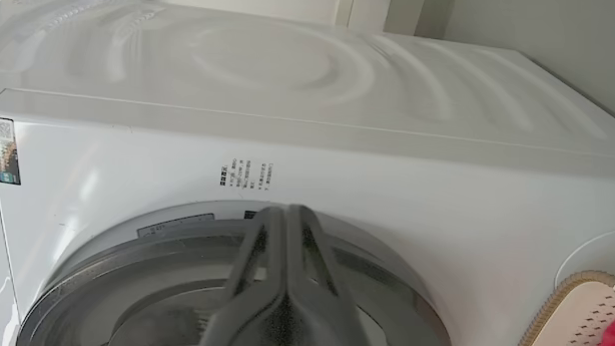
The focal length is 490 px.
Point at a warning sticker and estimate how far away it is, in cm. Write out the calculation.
Location: (245, 175)
Endpoints: (220, 170), (272, 177)
Apparent size = sqrt((272 - 220)**2 + (177 - 170)**2) = 52 px
Physical size ~ 4.7 cm
Depth = focal length * physical size / apparent size = 490 * 4.7 / 52 = 44.3 cm
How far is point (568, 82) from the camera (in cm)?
73.5
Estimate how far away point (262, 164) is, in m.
0.444
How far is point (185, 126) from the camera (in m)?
0.434
